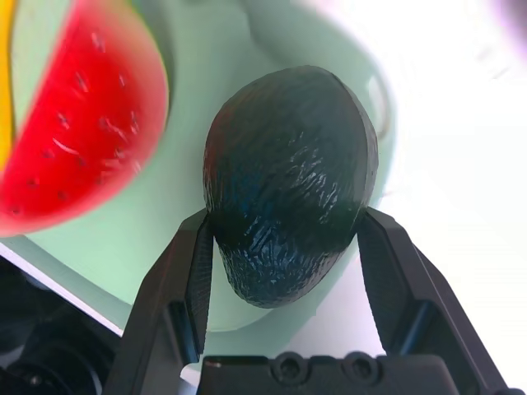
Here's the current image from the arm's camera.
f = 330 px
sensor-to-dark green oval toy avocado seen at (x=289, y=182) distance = 96 mm.
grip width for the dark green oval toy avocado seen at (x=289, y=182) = 62 mm.
